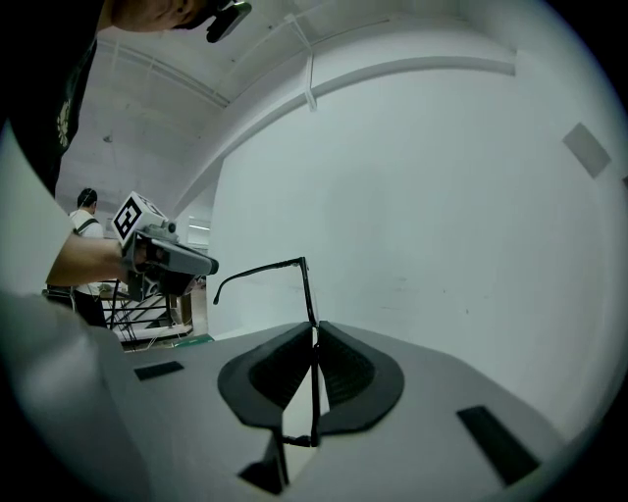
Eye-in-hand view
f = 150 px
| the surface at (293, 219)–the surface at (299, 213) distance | 1.5 inches. |
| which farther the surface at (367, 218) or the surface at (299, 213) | The surface at (299, 213). |
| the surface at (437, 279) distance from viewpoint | 13.7 inches. |
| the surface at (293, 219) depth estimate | 25.2 inches. |
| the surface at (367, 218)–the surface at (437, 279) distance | 11.4 inches. |
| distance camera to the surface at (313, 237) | 22.7 inches. |
